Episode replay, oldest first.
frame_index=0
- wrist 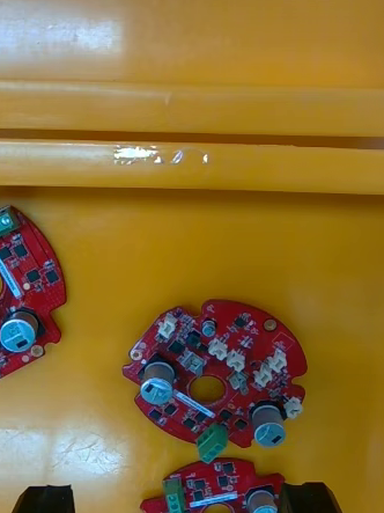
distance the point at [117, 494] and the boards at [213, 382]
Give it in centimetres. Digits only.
9.4
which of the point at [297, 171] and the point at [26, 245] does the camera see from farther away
point at [26, 245]
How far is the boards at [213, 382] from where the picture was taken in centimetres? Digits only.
23.9
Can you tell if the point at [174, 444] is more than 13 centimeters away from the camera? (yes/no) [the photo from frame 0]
yes
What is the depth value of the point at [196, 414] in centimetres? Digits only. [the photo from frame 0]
24.3
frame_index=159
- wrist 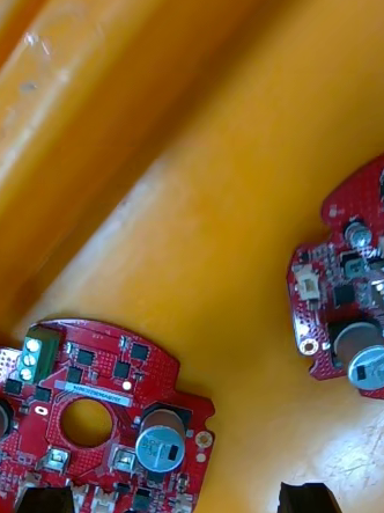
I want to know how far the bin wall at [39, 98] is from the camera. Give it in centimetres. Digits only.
8.1
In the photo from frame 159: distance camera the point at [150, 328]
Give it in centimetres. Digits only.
15.6
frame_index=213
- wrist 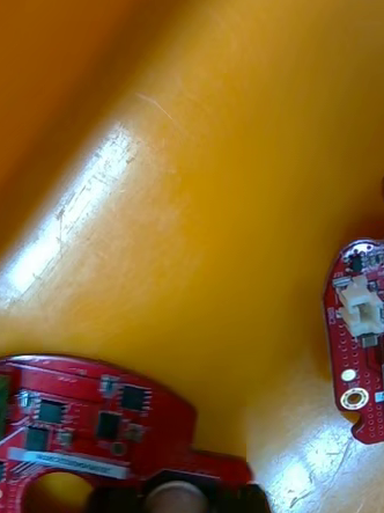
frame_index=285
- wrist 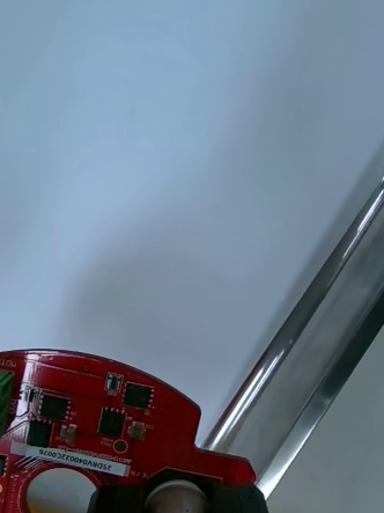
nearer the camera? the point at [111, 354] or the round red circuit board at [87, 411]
round red circuit board at [87, 411]
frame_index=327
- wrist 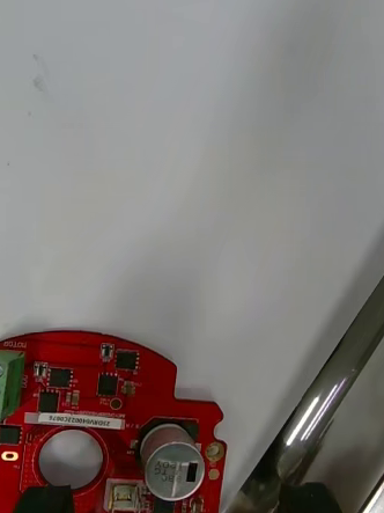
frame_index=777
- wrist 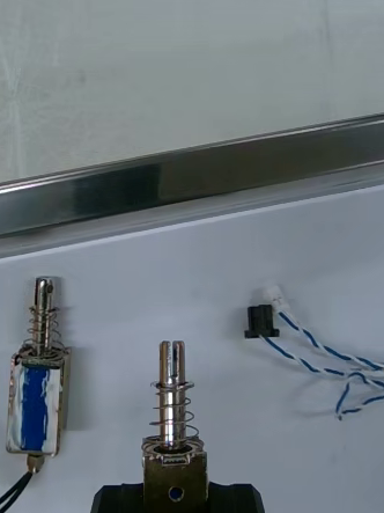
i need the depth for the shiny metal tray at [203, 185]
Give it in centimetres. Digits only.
11.2
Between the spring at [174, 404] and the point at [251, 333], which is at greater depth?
point at [251, 333]
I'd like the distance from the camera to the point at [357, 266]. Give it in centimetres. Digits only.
15.4
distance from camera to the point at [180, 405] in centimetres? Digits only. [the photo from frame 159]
15.8
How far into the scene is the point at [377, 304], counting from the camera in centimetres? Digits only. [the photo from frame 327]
14.4
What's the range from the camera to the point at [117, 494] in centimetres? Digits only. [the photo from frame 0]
25.8
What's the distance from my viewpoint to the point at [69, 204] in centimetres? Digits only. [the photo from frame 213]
9.2
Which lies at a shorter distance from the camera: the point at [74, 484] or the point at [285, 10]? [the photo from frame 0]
point at [285, 10]
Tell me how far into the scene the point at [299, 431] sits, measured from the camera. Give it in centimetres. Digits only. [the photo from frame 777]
16.1
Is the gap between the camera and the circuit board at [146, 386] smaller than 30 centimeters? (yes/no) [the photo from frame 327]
yes
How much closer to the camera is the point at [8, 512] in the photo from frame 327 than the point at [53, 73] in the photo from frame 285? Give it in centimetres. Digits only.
6.7
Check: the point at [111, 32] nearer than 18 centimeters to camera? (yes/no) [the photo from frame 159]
yes
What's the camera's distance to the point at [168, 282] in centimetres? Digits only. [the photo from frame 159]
15.3
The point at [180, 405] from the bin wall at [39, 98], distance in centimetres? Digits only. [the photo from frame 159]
11.4
